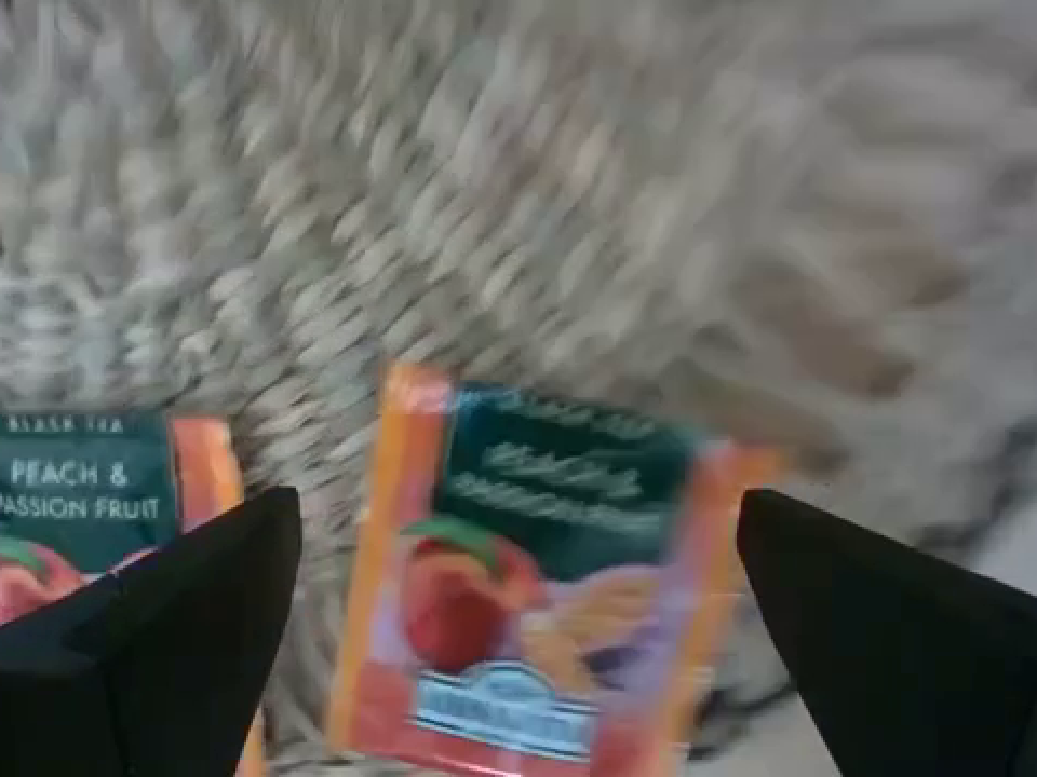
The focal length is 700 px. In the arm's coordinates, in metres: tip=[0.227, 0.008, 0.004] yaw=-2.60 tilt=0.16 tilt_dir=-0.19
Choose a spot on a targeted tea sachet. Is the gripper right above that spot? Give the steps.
Targeted tea sachet: at (530, 573)
Spot straight below the gripper: (523, 492)
Offset right in the image ≈ 0.002 m
Offset up in the image ≈ -0.014 m
Image right, in the arm's axes = (cos(yaw), sin(yaw)) = (cos(-2.60), sin(-2.60)) = (-0.857, -0.516)
Image up, in the arm's axes = (-sin(yaw), cos(yaw)) = (0.516, -0.857)
Move = offset right × image right + offset up × image up = 0.002 × (-0.857, -0.516) + (-0.014) × (0.516, -0.857) = (-0.009, 0.011) m
New position = tip + move = (0.227, 0.008) + (-0.009, 0.011) = (0.218, 0.019) m
Length of the move = √((-0.009)² + 0.011²) = 0.014 m
Lined up (within 0.02 m)? 0.014 < 0.02, so yes
